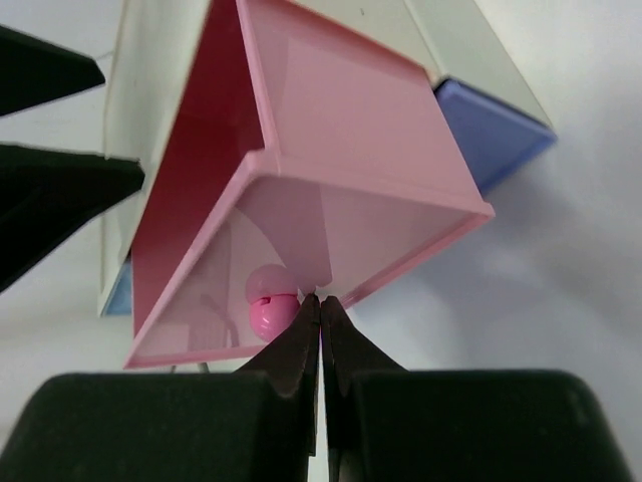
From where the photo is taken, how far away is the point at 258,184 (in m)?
0.078

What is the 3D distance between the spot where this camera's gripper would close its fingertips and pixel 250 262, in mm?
47

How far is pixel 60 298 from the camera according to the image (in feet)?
1.811

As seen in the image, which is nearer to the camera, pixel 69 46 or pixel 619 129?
pixel 619 129

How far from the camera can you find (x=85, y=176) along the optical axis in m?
0.140

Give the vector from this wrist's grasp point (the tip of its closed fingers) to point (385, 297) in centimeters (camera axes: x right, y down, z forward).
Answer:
(4.1, 1.3, 11.7)

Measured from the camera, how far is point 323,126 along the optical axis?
0.091m

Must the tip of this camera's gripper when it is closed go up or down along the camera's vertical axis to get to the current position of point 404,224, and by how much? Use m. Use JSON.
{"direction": "up", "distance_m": 0.027}

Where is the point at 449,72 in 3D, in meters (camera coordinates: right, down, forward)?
(0.042, -0.059, 0.134)

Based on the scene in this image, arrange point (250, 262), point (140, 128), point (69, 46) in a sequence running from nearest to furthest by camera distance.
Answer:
1. point (250, 262)
2. point (140, 128)
3. point (69, 46)

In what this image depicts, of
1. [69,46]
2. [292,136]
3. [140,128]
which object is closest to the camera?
[292,136]

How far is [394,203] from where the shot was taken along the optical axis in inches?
3.79

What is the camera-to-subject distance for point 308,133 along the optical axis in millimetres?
87

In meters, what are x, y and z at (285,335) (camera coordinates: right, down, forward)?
(-0.011, 0.023, 0.101)

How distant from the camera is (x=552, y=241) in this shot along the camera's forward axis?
7.04 inches

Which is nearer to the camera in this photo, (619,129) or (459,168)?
(459,168)

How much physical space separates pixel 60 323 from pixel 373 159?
0.639m

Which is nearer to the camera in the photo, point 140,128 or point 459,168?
point 459,168

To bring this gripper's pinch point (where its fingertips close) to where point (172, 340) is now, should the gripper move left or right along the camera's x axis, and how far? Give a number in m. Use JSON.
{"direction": "left", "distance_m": 0.056}

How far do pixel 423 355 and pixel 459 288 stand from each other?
4.8 centimetres

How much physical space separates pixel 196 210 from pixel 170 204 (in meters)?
0.014

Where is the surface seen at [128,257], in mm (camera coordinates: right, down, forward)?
(-99, 6, 195)

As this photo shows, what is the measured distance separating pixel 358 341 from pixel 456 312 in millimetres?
138

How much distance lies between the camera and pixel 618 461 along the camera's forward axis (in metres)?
0.031

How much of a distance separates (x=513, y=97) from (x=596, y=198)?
55 mm

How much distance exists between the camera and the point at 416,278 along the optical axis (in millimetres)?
245

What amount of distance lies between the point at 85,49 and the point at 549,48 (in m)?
0.438
